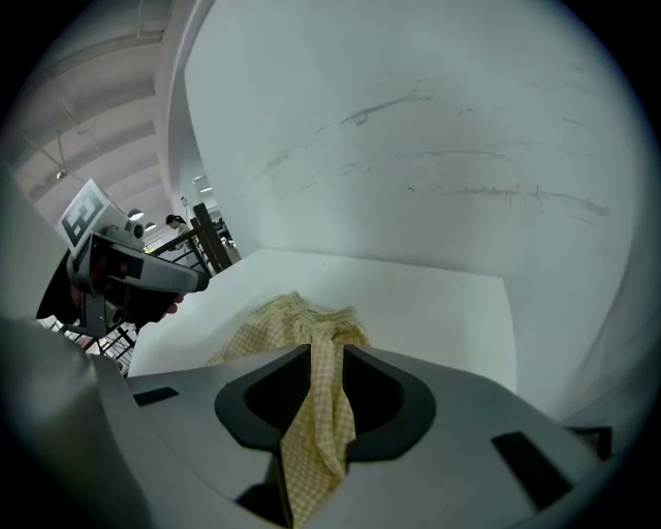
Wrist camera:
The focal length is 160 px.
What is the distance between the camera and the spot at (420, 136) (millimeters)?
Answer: Approx. 181 millimeters
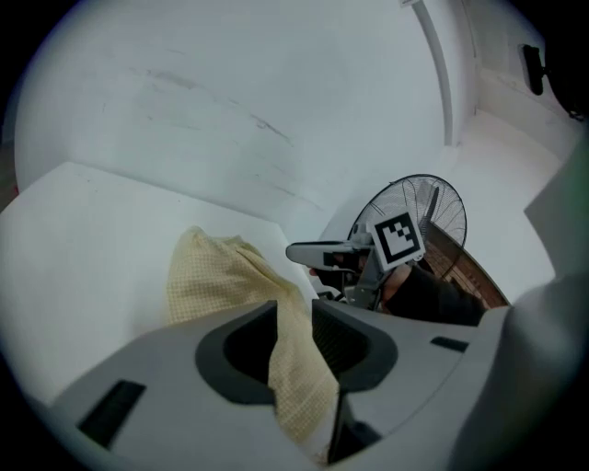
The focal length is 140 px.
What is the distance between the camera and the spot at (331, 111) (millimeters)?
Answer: Approx. 378 millimeters
